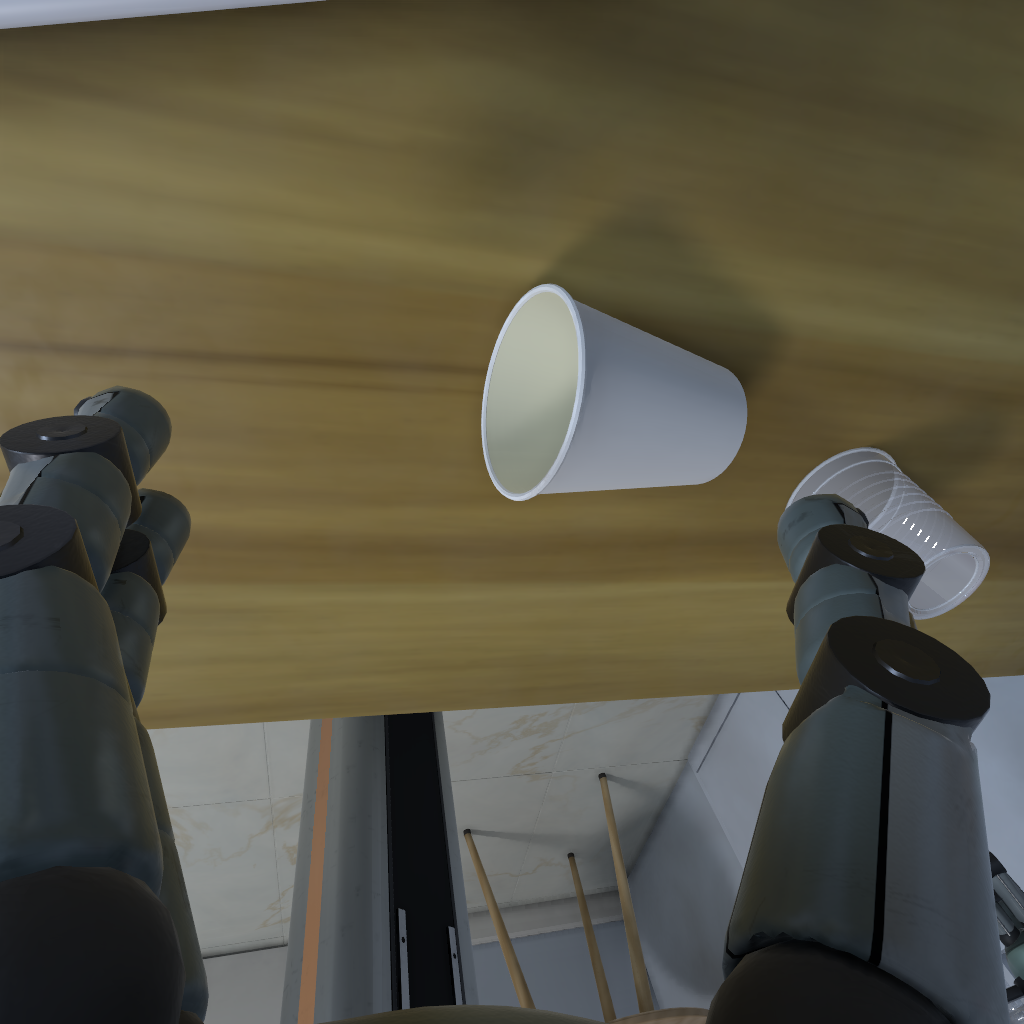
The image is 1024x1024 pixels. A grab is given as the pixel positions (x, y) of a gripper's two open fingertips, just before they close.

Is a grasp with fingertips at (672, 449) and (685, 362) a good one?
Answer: No

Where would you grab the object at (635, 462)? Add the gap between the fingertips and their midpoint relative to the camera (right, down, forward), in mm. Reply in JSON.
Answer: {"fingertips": [[592, 491], [662, 307]], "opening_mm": 76, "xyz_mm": [43, -40, 222]}

